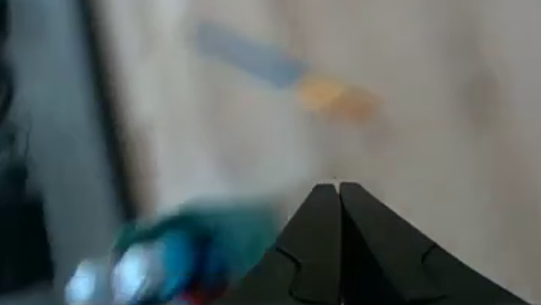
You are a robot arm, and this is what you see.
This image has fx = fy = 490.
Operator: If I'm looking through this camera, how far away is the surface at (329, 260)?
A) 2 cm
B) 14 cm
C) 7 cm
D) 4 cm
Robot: C) 7 cm
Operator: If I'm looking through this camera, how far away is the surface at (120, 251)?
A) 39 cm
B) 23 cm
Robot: A) 39 cm
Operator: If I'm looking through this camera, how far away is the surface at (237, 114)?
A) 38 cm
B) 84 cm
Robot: A) 38 cm
